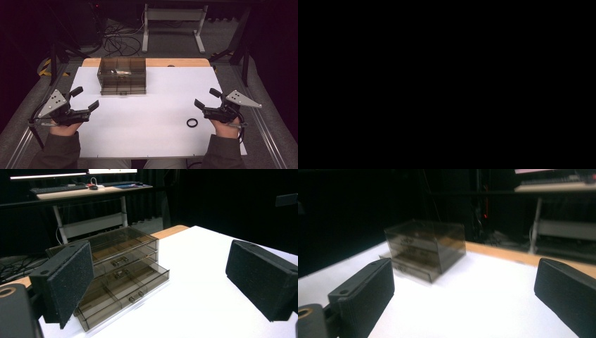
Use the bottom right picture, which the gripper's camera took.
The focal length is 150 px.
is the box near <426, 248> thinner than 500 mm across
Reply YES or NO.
YES.

